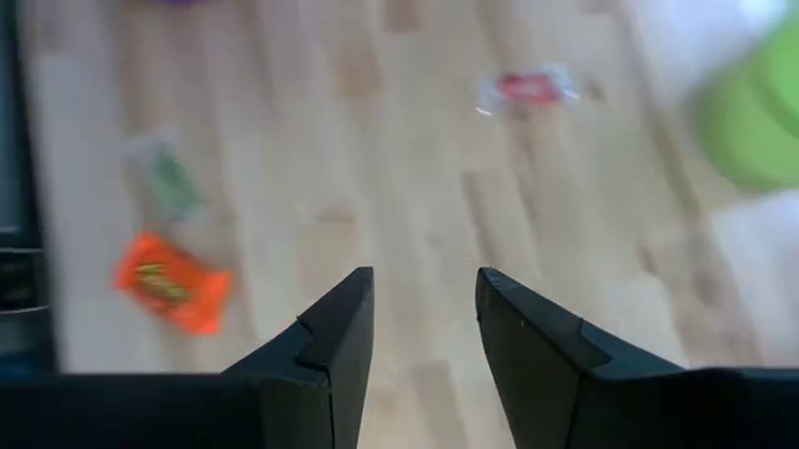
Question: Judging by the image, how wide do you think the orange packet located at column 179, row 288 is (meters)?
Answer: approx. 0.047 m

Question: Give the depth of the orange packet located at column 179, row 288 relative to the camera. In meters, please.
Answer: approx. 0.283 m

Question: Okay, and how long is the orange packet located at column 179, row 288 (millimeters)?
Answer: approx. 78 mm

